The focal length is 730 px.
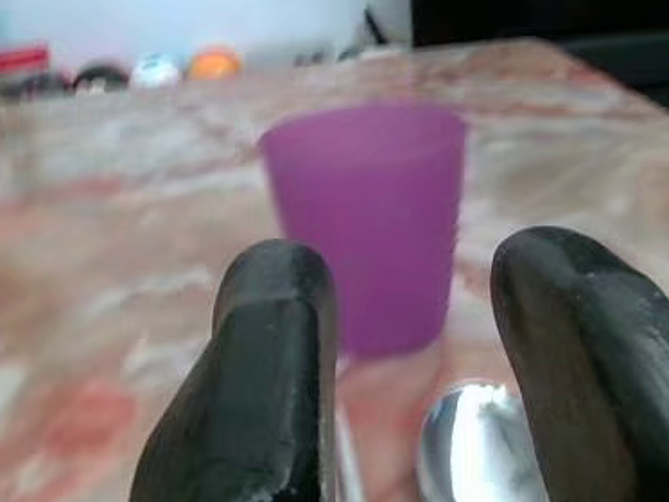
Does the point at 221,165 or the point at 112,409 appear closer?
the point at 112,409

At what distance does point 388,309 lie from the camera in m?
0.25

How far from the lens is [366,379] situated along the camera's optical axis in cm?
25.3

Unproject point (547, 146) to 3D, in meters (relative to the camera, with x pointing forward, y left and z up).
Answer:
(0.479, -0.141, 0.069)

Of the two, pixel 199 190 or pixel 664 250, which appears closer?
pixel 664 250

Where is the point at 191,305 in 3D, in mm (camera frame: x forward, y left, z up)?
(322, 64, -25)

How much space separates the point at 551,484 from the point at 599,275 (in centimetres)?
2.7

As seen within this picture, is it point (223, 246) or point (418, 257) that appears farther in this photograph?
point (223, 246)

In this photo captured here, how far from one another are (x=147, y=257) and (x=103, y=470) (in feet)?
0.55

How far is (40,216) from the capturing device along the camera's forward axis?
46.2cm

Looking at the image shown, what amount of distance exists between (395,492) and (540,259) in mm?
132

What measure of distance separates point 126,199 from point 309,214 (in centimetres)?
26.0

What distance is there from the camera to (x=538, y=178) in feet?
1.40

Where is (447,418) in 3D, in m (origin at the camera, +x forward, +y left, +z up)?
(0.213, -0.034, -0.051)

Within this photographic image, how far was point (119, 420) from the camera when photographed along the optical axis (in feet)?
0.82

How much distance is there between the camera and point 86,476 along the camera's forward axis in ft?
0.74

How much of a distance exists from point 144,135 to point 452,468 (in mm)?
491

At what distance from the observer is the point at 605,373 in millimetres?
65

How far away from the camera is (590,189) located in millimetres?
403

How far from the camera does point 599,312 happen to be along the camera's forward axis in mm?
70

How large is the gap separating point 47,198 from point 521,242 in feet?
1.48
